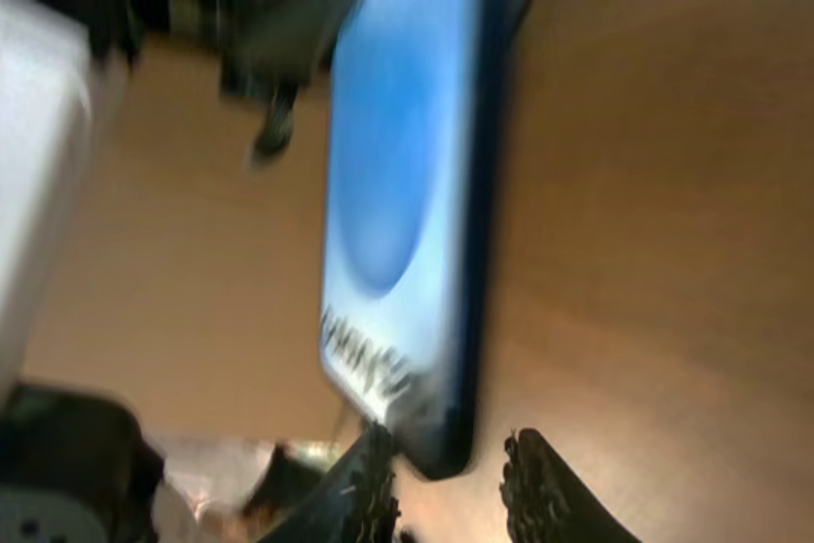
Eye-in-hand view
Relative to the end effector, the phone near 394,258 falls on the left.
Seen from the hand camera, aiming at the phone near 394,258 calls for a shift up.
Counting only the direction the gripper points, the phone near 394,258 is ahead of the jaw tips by 17 millimetres.
